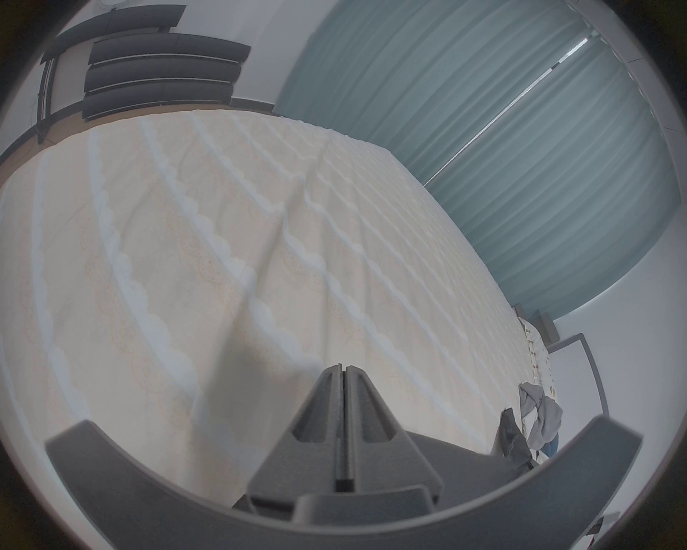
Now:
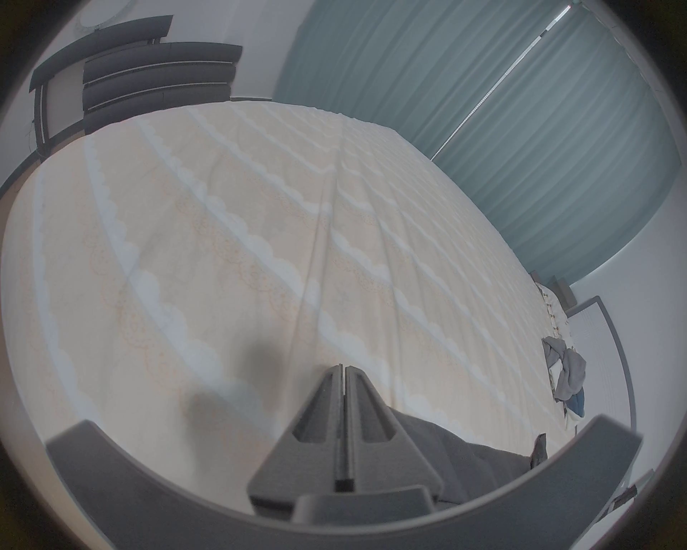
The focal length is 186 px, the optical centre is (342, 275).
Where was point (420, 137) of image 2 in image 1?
[415, 162]
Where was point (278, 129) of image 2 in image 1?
[239, 149]
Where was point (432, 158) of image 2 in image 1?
[424, 183]
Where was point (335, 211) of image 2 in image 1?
[269, 272]
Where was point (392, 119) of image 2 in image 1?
[390, 139]
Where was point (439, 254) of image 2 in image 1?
[409, 315]
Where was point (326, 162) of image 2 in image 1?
[284, 195]
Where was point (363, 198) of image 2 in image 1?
[317, 248]
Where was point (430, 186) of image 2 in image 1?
[416, 218]
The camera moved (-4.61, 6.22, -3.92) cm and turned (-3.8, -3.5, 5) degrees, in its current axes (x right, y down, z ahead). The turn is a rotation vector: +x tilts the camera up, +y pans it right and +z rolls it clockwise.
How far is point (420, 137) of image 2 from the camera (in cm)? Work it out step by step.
Match in image 1: (415, 162)
Lens distortion: too large to triangulate
Depth ≈ 110.2 cm
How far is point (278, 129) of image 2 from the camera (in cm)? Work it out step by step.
Match in image 1: (239, 149)
Lens distortion: too large to triangulate
Depth ≈ 25.6 cm
